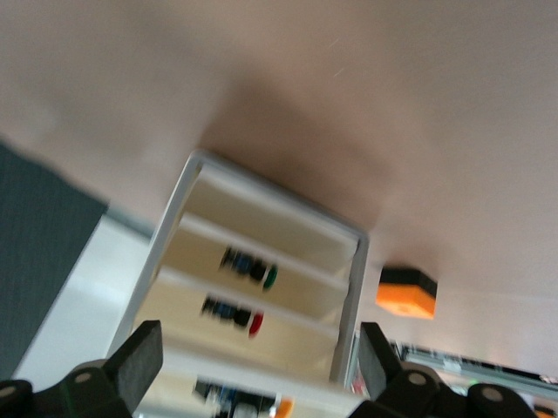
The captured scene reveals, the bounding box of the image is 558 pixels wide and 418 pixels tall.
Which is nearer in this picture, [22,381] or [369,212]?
[22,381]

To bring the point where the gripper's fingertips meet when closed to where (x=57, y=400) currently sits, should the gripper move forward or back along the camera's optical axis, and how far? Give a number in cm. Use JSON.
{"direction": "back", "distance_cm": 6.4}

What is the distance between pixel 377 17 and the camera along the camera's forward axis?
0.687 ft

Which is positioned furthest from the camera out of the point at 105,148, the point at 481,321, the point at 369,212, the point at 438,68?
the point at 481,321

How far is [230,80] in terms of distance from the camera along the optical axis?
300 mm

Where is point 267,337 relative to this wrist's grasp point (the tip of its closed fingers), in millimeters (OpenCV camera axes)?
(-9, 104, 284)

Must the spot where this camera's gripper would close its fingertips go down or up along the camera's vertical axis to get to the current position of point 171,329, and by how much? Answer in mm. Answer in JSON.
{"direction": "down", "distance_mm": 80}

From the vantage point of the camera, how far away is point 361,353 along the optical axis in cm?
14.8

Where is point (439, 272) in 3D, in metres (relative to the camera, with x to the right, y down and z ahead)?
(0.263, 0.099, 0.559)

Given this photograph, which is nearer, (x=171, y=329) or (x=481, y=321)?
(x=171, y=329)

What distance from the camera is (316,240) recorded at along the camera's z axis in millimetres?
507

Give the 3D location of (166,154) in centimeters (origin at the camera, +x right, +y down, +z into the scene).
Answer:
(-16.0, -8.1, 46.9)

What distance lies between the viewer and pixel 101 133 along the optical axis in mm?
472

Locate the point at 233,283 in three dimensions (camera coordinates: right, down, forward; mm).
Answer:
(-67, 98, 466)

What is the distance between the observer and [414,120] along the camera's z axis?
0.28 metres

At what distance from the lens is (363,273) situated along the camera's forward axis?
0.49 metres

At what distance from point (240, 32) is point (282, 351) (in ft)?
1.24

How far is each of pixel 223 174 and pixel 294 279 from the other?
0.18m

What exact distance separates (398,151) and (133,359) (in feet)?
0.91

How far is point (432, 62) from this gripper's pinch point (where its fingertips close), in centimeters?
20.7

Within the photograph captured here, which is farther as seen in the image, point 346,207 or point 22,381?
point 346,207

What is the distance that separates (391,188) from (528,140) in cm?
14.0

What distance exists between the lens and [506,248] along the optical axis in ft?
1.38

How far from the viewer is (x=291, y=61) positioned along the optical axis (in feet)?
0.85

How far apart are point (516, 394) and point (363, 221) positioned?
1.248 ft

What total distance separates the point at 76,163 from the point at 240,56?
1.569 feet

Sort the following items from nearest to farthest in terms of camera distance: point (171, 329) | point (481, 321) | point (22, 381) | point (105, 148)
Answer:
point (22, 381) → point (171, 329) → point (105, 148) → point (481, 321)
